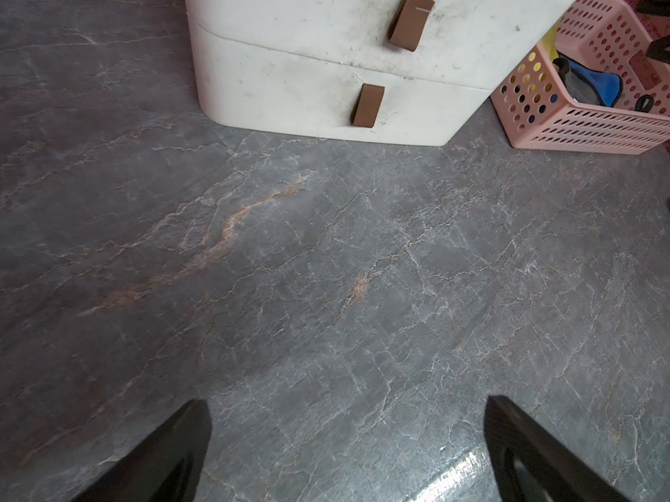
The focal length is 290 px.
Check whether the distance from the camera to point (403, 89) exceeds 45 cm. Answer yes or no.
No.
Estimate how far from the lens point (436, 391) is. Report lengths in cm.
Approximately 23.0 cm.
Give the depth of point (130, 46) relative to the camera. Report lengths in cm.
The depth is 25.5 cm.
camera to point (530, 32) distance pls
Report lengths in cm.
About 21.6 cm from the camera.
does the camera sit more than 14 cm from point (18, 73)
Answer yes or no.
Yes.
